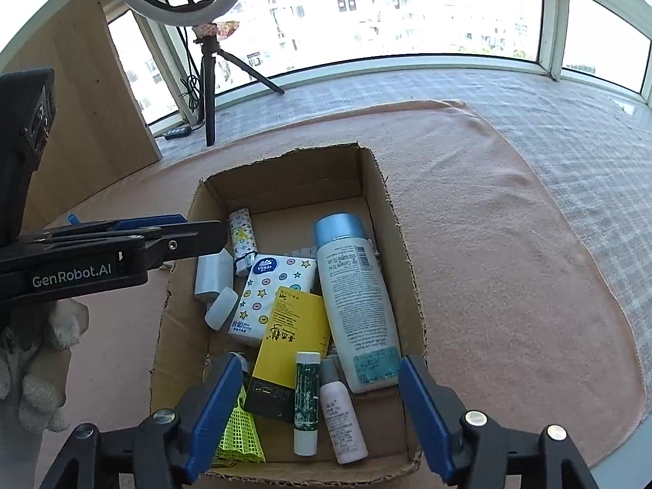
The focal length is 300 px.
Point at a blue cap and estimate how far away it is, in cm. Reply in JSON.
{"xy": [339, 227], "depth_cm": 23.7}
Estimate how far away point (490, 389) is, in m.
0.183
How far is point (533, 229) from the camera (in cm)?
24.3
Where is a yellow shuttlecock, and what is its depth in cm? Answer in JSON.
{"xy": [240, 433], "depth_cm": 15.9}
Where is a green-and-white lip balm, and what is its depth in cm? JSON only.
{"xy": [307, 404], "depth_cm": 17.9}
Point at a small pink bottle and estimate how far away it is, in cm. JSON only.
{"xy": [341, 424], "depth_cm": 17.1}
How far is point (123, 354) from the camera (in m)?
0.260
